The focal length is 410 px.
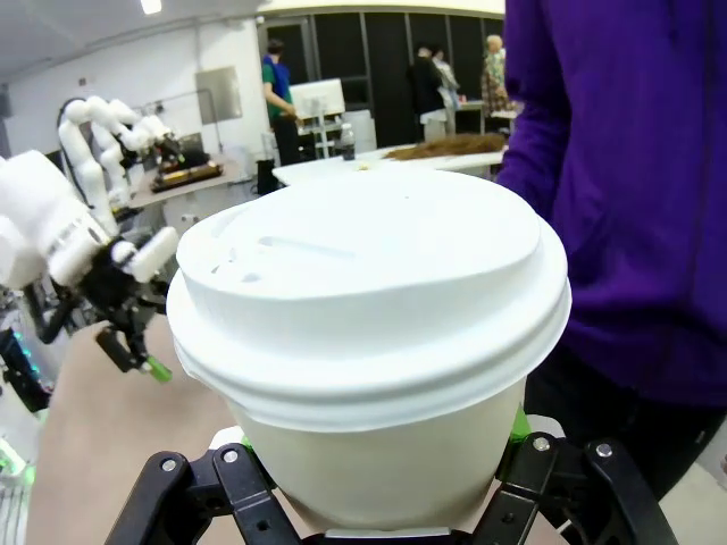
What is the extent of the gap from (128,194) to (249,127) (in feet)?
12.096

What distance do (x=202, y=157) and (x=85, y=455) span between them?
203.2 cm

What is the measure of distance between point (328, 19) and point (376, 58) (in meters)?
0.977

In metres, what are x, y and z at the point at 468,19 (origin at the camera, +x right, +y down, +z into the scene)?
(1.776, -4.440, 5.893)

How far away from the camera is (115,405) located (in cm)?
56.0

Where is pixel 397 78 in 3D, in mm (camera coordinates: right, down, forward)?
(529, -3234, 6066)

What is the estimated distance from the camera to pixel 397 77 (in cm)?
605.7

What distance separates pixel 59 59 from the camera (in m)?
4.158

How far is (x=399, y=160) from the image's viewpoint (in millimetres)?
1826

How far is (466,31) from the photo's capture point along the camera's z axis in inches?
235.08

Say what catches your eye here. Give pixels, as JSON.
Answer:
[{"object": "cup", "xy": [375, 455]}]

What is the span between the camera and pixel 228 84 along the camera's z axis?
5.454 meters

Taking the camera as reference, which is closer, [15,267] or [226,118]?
[15,267]

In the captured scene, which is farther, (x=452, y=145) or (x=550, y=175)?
(x=452, y=145)

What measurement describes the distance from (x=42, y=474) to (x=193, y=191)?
5.347 feet

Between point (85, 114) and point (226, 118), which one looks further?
point (226, 118)

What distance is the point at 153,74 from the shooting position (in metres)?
4.922

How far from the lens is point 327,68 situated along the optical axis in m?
5.699
